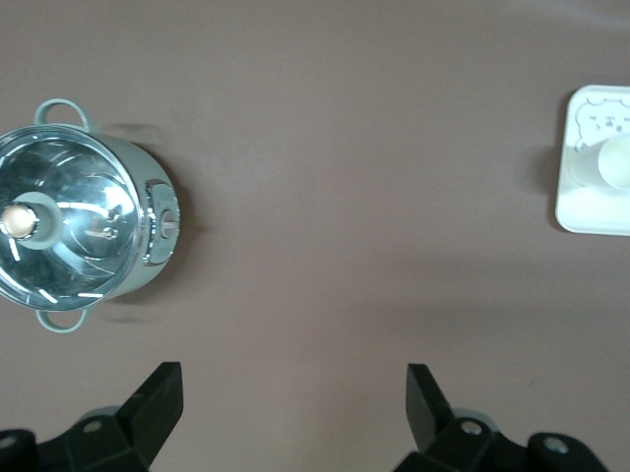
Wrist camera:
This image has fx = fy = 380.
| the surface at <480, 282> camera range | 608 millimetres |
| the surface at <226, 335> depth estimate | 633 millimetres |
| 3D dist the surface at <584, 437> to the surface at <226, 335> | 613 millimetres |
